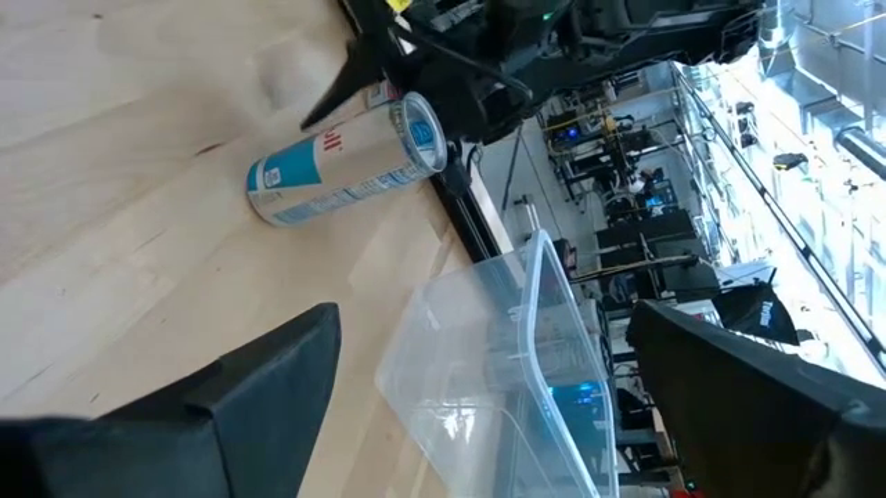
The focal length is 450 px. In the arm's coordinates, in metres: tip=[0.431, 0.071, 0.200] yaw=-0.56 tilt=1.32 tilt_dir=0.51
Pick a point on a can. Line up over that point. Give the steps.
Can: pixel (380, 151)
Where the gripper would land: (36, 429)
Error right in the image: about 0.048 m
Error up in the image: about 0.154 m
Image right, in the arm's axes = (cos(yaw), sin(yaw)) = (cos(-0.56), sin(-0.56)) = (0.847, -0.531)
Image up, in the arm's axes = (-sin(yaw), cos(yaw)) = (0.531, 0.847)
Move = error right * image right + error up * image up = 0.048 * (0.847, -0.531) + 0.154 * (0.531, 0.847) = (0.122, 0.105) m
Target = tip + move = (0.431, 0.071) + (0.122, 0.105) = (0.553, 0.176) m
Distance to move = sqrt(0.122^2 + 0.105^2) = 0.161 m
Already lined up (within 0.02 m)? 0.161 >= 0.02, so no
